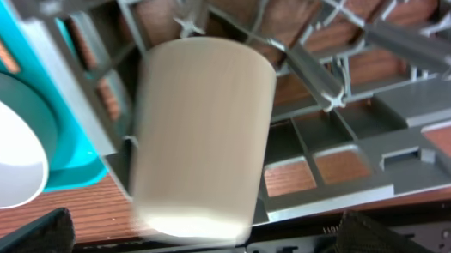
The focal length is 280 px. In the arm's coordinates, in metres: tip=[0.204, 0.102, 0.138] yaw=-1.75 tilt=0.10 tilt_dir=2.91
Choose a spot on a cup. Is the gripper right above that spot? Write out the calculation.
Cup: pixel (203, 132)
Where the gripper would land: (204, 175)
Error right in the picture ≈ -0.001 m
Error up in the picture ≈ 0.013 m
Picture right, in the arm's axes = (cos(yaw), sin(yaw)) = (cos(-1.75), sin(-1.75)) = (-0.178, -0.984)
Picture up, in the arm's axes = (-sin(yaw), cos(yaw)) = (0.984, -0.178)
Move = error right · picture right + error up · picture up = -0.001 · (-0.178, -0.984) + 0.013 · (0.984, -0.178) = (0.013, -0.001) m
Goal = tip + move = (0.204, 0.102) + (0.013, -0.001) = (0.217, 0.101) m
Length of the move = √(0.013² + (-0.001)²) = 0.013 m
Lined up (within 0.02 m)? 0.013 < 0.02, so yes
